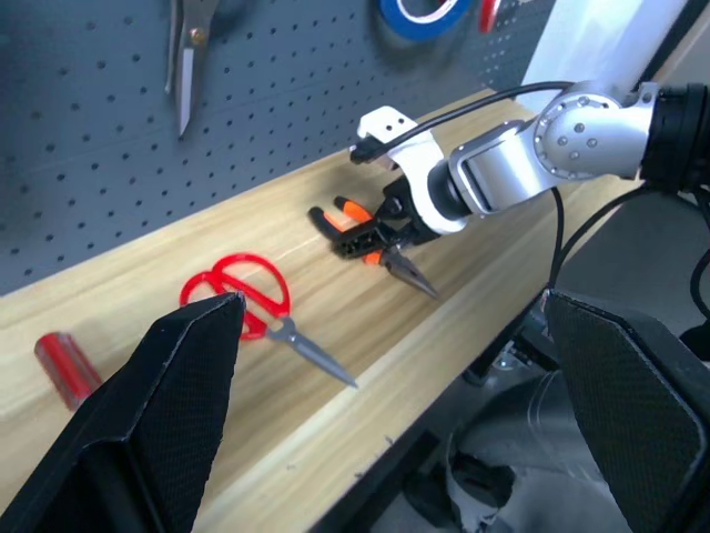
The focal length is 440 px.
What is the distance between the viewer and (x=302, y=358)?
34.0cm

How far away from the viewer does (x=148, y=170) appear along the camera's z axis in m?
0.362

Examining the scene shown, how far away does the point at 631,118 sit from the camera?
0.245 m

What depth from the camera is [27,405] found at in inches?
11.12

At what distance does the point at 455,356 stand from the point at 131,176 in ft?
1.007

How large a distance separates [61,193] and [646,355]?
0.372 meters

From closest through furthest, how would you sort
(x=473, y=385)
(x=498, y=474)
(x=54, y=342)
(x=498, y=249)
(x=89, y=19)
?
1. (x=89, y=19)
2. (x=54, y=342)
3. (x=498, y=249)
4. (x=498, y=474)
5. (x=473, y=385)

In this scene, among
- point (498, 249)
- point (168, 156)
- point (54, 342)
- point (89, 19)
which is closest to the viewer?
point (89, 19)

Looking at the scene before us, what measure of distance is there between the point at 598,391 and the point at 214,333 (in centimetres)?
7.3

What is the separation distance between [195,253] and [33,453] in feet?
0.623

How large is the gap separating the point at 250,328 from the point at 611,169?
27.9 cm

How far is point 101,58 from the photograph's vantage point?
28.5 cm

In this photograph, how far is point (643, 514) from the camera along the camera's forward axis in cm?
6.7

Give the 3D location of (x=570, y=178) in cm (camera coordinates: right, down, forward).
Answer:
(14.3, -5.9, 27.8)

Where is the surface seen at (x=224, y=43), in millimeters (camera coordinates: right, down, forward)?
(-100, -179, 341)

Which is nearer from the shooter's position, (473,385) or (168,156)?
(168,156)

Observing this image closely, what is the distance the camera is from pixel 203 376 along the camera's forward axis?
0.078 meters

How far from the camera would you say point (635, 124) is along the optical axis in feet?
0.803

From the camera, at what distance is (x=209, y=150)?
0.395m

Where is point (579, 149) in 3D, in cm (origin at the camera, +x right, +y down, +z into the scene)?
(14.0, -7.3, 26.1)

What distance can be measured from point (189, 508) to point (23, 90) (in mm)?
300

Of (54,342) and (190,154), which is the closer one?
(54,342)

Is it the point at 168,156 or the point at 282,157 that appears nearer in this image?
the point at 168,156
